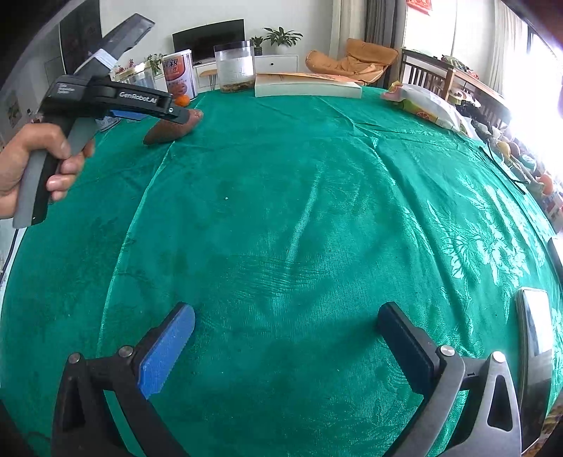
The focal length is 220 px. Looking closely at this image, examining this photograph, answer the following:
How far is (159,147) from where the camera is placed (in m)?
0.229

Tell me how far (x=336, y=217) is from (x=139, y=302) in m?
0.146

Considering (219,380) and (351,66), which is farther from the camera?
(351,66)

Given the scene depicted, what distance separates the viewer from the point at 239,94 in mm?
352

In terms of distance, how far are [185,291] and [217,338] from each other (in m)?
0.035

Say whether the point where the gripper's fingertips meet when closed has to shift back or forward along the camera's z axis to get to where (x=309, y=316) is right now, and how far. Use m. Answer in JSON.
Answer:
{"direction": "back", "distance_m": 0.019}

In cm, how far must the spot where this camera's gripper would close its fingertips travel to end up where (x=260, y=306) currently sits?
2.1

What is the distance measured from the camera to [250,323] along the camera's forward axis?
0.108 meters

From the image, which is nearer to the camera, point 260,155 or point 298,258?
point 298,258

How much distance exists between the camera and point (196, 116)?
22.5 centimetres

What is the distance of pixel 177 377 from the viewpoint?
0.088m

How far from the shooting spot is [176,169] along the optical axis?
0.194m

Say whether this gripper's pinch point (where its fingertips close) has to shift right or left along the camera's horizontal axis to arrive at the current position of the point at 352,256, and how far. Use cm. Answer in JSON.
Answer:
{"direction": "right", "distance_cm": 4.1}

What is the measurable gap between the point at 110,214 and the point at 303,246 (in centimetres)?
18.6

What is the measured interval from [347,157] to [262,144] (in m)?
0.090

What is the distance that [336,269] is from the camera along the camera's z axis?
12.7 cm

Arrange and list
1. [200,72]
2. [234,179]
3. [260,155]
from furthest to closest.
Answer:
1. [200,72]
2. [260,155]
3. [234,179]

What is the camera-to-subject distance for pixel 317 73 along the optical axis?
1364 millimetres

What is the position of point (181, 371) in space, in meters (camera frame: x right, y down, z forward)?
(-0.055, 0.069, 0.090)

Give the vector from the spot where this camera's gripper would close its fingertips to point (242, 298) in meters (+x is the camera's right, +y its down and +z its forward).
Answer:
(-0.025, -0.004, -0.013)

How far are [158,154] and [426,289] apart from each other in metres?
0.302

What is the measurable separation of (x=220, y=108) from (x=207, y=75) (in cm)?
226.5

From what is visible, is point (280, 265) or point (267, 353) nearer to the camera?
point (267, 353)

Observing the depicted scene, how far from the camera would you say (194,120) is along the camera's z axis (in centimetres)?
22.7

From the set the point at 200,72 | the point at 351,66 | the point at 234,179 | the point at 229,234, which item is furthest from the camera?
the point at 200,72

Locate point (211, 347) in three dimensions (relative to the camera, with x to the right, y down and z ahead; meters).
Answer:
(-0.038, 0.056, 0.100)

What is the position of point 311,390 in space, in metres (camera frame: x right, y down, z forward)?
(0.013, 0.073, 0.087)
